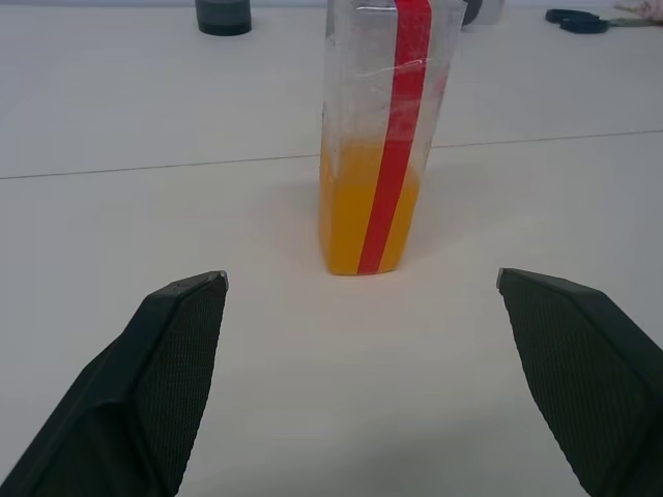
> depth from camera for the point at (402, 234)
The depth is 0.19 metres.
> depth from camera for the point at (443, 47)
The depth is 0.14 metres.
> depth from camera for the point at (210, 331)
The depth is 0.09 metres.
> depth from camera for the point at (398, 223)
The depth is 0.19 metres.
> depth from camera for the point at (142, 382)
The depth is 0.06 metres.
